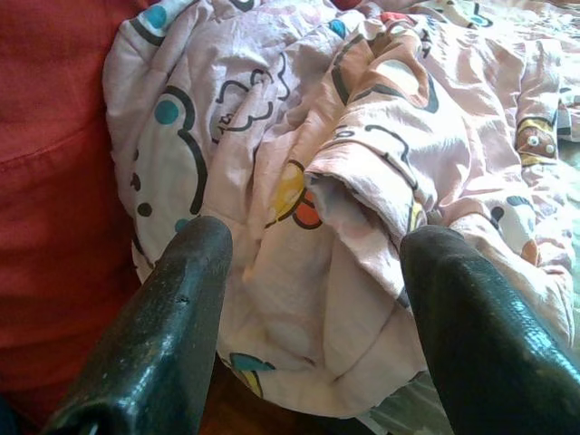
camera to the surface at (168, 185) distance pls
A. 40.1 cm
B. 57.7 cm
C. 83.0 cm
A

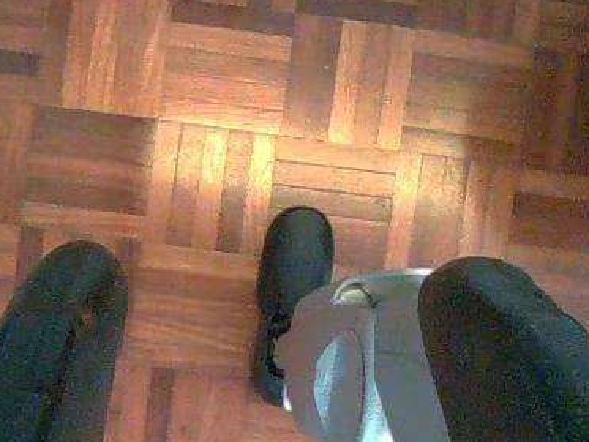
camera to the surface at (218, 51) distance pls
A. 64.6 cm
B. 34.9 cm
A

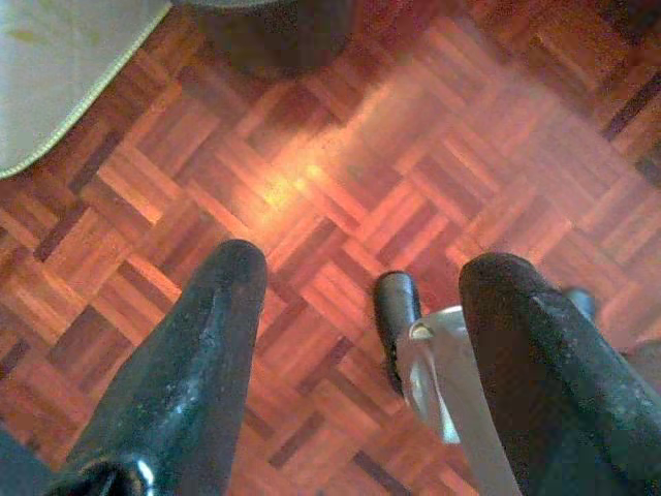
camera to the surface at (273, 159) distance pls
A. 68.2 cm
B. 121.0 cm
A

